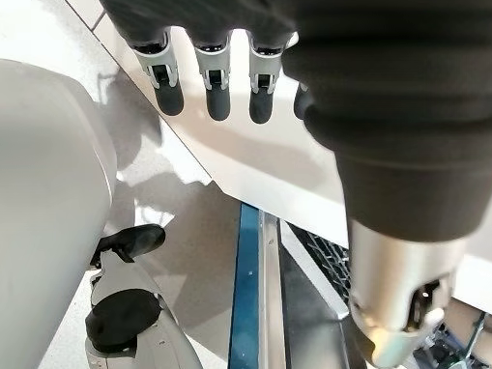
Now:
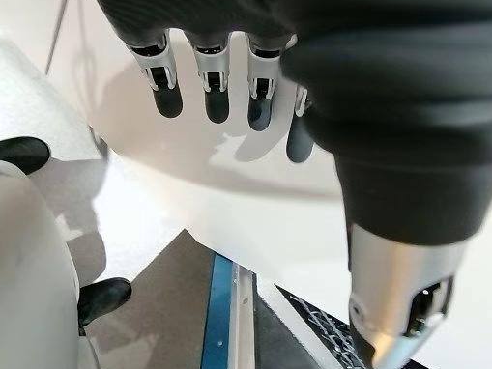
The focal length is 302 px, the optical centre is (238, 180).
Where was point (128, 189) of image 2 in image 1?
[161, 143]
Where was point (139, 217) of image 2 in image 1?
[171, 169]
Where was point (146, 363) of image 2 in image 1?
[176, 297]
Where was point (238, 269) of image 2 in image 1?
[263, 217]
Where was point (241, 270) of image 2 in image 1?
[266, 218]
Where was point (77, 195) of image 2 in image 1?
[117, 146]
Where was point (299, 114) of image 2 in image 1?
hidden
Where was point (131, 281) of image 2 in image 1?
[164, 226]
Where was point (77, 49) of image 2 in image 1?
hidden
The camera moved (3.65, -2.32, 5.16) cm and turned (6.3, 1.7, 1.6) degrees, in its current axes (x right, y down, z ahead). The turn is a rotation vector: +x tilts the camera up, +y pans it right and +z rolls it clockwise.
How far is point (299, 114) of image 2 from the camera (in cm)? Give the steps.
Same point in image 1: hidden, so can't triangulate
Depth ≈ 17.0 cm
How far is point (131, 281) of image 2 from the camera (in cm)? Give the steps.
Same point in image 1: (164, 226)
Lens distortion: small
Corrected for the turn = (164, 226) rotated by (-6.3, -1.7, -1.6) degrees = (154, 263)
Disparity in x = 154 − 131 = 23 px
Pixels from centre = 154 − 238 = -84 px
Depth = (focal length × move right − pixels from centre × move ahead) / disparity = (302 × 3.65 − (-84) × 5.16) / 23 = (1102.3 − (-433.44)) / 23 = 1535.74 / 23 = 66.8 cm
